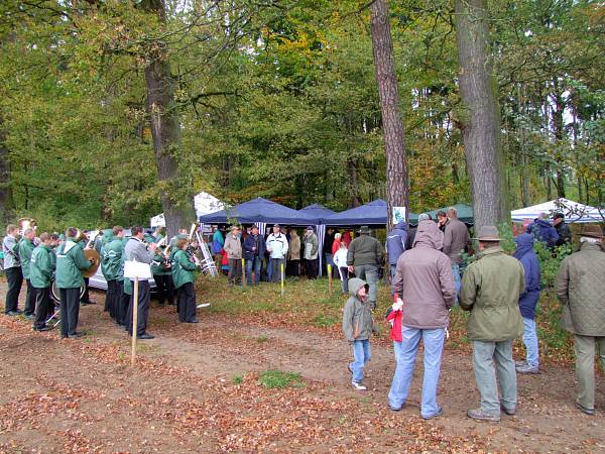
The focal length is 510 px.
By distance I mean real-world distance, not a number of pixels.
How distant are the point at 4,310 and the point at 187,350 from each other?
6246 millimetres

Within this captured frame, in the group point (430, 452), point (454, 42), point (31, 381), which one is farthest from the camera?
point (454, 42)

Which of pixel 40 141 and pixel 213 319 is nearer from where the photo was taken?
pixel 213 319

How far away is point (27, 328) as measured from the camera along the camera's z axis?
31.7ft

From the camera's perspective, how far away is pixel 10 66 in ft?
42.6

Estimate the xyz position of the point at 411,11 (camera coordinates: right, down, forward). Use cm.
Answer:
(239, -470, 1118)

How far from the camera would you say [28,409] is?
542 centimetres

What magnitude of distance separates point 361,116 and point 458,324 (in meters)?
14.7

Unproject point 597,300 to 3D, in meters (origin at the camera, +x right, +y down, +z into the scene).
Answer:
(2.97, 0.74, 5.15)

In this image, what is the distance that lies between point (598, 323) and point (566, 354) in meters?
2.54

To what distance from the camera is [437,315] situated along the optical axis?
190 inches

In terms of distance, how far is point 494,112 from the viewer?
9445 millimetres

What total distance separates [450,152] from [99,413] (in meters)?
12.9

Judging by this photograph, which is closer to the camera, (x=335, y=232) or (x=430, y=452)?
(x=430, y=452)

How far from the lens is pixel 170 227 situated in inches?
537

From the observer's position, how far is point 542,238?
877cm

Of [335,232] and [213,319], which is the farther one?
[335,232]

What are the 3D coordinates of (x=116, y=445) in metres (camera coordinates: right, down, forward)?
(-1.65, 1.94, 4.55)

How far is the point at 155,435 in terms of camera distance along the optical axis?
473cm

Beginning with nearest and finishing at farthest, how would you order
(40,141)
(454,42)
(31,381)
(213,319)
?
(31,381) < (213,319) < (454,42) < (40,141)

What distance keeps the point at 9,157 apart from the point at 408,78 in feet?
63.4

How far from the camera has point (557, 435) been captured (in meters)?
4.58

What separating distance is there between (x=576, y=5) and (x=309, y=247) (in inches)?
394
